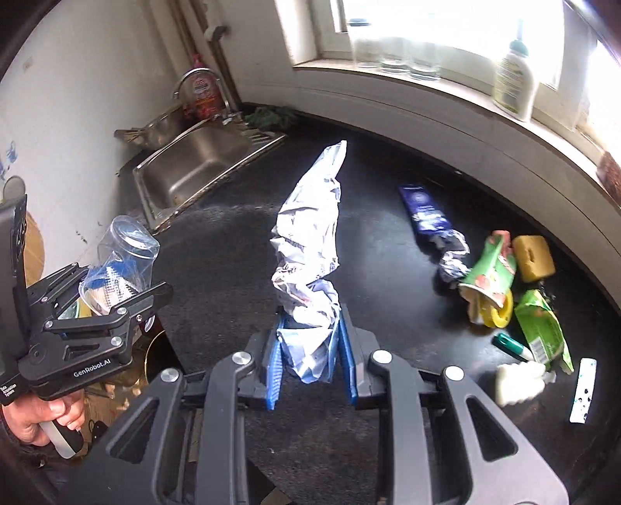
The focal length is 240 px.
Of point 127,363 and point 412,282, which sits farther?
point 412,282

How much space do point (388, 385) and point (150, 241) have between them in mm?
168

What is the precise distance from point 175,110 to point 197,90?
4.78 inches

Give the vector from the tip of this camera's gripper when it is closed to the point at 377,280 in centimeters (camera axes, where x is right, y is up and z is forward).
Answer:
(8.5, 0.2, 18.0)

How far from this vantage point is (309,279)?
0.363ft

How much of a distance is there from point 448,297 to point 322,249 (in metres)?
0.244

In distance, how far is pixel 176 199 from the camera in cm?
79.2

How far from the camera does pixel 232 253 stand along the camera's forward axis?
0.373 metres

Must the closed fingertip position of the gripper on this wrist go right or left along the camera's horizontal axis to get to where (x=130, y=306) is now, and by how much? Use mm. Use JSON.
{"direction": "left", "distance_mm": 124}

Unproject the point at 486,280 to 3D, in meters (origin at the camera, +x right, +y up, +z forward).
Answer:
(0.194, -0.029, 0.212)

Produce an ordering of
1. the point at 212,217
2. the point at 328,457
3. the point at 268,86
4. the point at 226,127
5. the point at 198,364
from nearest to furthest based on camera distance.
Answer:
the point at 328,457
the point at 198,364
the point at 212,217
the point at 268,86
the point at 226,127

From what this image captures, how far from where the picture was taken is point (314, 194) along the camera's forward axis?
4.76 inches

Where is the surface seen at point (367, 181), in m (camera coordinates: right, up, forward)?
(0.102, 0.135, 0.418)

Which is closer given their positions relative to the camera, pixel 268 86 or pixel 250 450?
pixel 250 450

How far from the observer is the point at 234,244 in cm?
38.2

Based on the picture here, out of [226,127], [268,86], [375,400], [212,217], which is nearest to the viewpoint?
[375,400]

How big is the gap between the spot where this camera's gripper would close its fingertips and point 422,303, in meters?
0.208

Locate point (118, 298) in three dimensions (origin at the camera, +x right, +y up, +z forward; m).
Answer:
(-0.157, -0.036, 0.143)

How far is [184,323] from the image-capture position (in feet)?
1.032

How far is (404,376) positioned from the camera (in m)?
0.065

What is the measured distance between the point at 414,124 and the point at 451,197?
0.490ft

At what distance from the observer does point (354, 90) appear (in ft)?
1.281

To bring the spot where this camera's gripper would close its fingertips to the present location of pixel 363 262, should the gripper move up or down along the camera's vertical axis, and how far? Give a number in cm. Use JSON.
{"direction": "up", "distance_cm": 2.5}

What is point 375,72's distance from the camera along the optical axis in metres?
0.331

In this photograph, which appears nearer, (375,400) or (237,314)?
(375,400)

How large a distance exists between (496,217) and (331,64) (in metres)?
0.462

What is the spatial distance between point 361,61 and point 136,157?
981 millimetres
